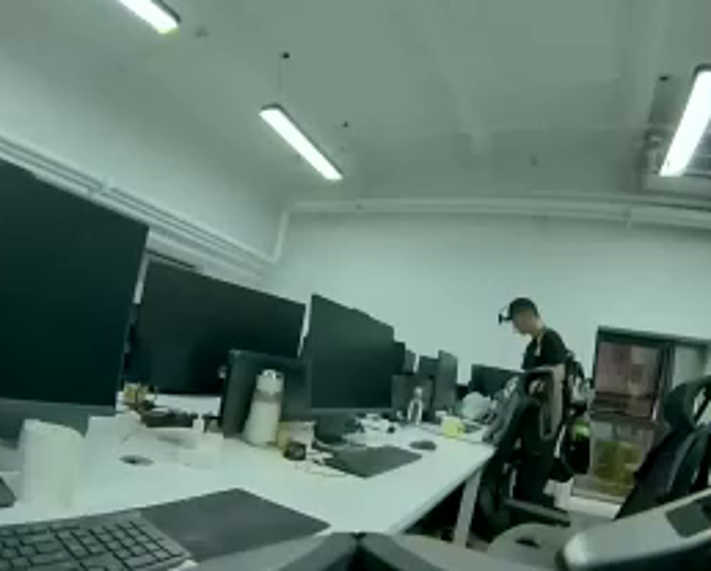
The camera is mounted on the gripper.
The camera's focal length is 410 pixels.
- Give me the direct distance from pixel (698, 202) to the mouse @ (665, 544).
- 4.88 metres
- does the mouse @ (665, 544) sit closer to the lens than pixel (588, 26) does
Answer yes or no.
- yes
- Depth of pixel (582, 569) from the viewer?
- 0.16 metres
